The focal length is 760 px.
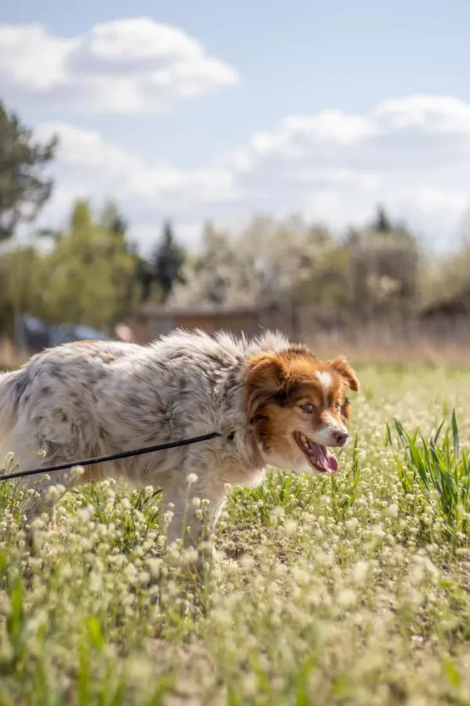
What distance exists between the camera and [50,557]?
451 centimetres

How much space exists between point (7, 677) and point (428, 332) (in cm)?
2930

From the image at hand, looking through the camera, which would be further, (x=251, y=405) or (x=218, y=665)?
(x=251, y=405)

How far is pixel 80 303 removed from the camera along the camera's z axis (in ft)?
135

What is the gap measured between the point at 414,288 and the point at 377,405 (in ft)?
140

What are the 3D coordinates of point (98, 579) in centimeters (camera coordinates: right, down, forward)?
(-67, 111, 372)

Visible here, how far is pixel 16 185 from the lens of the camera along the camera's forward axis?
28.9 m

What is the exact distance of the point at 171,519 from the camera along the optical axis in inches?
185

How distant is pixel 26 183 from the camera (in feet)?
97.7

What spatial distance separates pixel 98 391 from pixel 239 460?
109 cm

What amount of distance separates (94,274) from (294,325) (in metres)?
14.8

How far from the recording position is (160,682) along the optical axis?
2.87 m

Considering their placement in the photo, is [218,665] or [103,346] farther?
[103,346]

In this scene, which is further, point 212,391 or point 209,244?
point 209,244

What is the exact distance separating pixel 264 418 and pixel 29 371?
1.77 m

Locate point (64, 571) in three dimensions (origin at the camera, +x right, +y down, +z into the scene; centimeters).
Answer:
(-84, 107, 372)

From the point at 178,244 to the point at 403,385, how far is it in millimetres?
61587

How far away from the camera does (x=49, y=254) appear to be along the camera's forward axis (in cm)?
4056

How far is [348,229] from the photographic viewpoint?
189 feet

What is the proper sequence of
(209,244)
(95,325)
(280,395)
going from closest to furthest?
1. (280,395)
2. (95,325)
3. (209,244)

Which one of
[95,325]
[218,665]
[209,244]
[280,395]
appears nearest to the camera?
[218,665]

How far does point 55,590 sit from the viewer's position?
12.3 feet

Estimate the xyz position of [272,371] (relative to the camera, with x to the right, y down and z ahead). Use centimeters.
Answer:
(24, 12, 495)
